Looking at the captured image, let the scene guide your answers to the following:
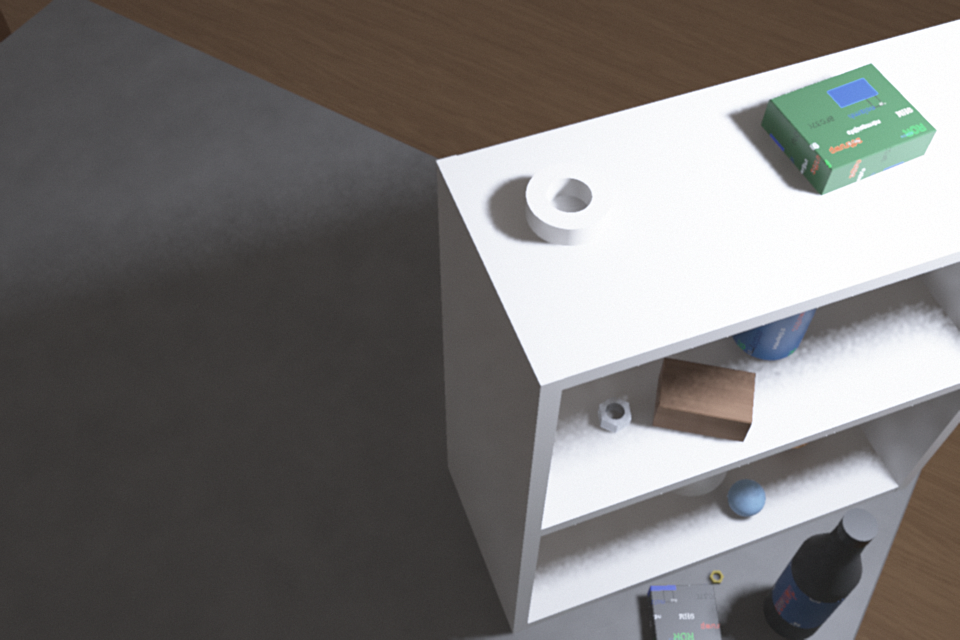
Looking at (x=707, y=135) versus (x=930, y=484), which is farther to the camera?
(x=930, y=484)

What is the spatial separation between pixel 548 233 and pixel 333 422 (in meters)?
0.57

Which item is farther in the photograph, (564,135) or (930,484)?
(930,484)

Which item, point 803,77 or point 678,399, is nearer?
point 803,77

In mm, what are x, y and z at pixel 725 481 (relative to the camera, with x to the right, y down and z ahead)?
(271, 178, 1167)

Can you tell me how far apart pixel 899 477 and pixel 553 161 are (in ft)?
2.07

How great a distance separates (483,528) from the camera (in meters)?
1.07

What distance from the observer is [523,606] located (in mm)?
1024

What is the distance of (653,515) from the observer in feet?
3.75

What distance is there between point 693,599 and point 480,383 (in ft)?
1.28

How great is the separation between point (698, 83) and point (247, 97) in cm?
133.8

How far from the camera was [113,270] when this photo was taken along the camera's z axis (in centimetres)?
133.9

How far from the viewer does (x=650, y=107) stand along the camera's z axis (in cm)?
80.3

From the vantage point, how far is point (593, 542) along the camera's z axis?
3.696 feet

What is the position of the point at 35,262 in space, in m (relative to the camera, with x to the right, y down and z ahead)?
(-0.565, -0.073, 1.345)

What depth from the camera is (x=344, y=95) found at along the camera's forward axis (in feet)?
8.14

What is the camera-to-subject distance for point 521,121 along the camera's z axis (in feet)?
8.01
